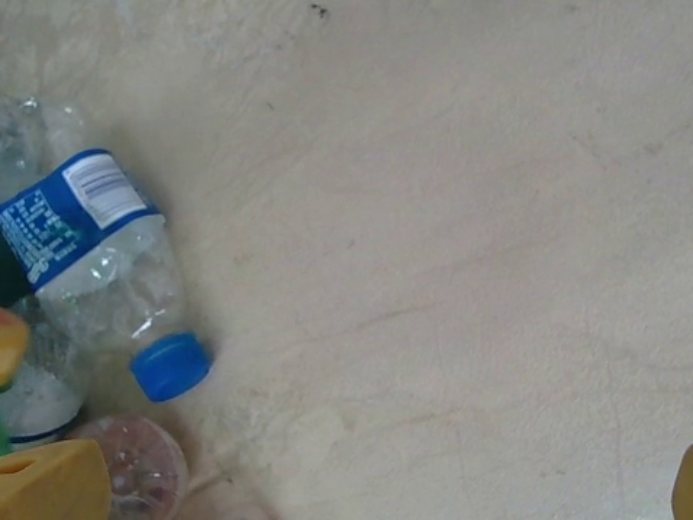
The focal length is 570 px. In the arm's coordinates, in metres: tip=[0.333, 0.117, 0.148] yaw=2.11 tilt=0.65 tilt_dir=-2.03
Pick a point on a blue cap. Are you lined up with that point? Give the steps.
Blue cap: pixel (171, 367)
Going straight down, the gripper lands at: (526, 374)
Error right in the picture: about -0.147 m
Error up in the picture: about -0.001 m
Picture right, in the arm's axes = (cos(yaw), sin(yaw)) = (cos(2.11), sin(2.11)) = (-0.513, 0.858)
Picture up, in the arm's axes = (-sin(yaw), cos(yaw)) = (-0.858, -0.513)
Move = error right * picture right + error up * picture up = -0.147 * (-0.513, 0.858) + (-0.001) * (-0.858, -0.513) = (0.076, -0.126) m
Goal = tip + move = (0.333, 0.117) + (0.076, -0.126) = (0.409, -0.009) m
Length of the move = sqrt(0.076^2 + (-0.126)^2) = 0.147 m
Lined up (within 0.02 m)? 0.147 >= 0.02, so no
